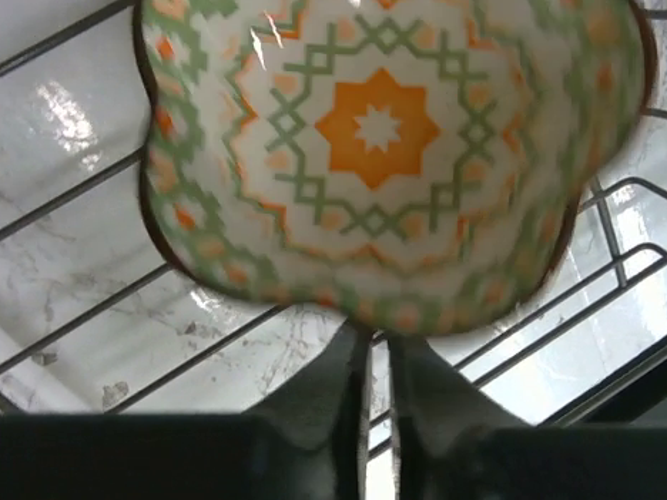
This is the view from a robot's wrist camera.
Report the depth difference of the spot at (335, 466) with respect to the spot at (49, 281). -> -9.5 centimeters
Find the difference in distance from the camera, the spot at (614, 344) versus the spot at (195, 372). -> 5.4 centimeters
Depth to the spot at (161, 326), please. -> 19.1 centimeters
